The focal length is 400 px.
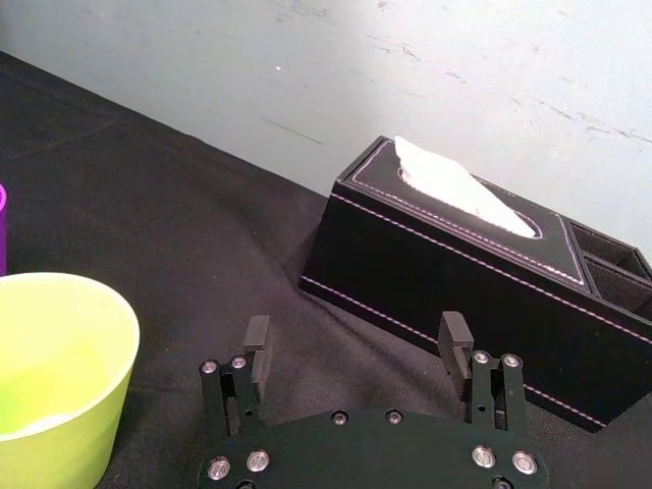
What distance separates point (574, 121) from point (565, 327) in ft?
1.404

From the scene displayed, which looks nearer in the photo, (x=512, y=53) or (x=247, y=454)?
(x=247, y=454)

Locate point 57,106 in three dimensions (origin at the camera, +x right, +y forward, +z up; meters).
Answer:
(-0.287, 0.419, 0.152)

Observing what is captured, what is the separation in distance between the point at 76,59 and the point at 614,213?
0.998m

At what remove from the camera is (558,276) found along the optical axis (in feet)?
0.809

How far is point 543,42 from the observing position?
522mm

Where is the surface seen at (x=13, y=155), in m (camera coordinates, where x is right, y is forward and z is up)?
(-0.264, 0.331, 0.080)

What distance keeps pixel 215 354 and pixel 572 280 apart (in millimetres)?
223

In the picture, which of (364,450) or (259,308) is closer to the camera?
(364,450)

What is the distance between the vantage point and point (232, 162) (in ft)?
1.425

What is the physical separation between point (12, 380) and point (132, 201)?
20.0cm

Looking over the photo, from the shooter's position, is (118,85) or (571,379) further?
(118,85)

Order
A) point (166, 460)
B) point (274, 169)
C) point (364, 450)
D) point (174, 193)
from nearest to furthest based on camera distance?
1. point (364, 450)
2. point (166, 460)
3. point (174, 193)
4. point (274, 169)

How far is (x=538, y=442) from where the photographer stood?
0.262 m

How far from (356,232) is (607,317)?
0.161 metres

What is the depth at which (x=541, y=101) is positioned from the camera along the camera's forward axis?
21.88 inches

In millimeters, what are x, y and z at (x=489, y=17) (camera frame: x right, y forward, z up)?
(212, 528, 310)

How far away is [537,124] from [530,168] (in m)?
0.065

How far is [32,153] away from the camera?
1.120 ft

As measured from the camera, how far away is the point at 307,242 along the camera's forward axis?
1.176ft

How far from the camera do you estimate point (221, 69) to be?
2.256ft

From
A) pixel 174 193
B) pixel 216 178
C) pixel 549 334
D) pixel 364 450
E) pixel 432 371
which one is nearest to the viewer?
pixel 364 450

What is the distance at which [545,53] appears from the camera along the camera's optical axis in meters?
0.527
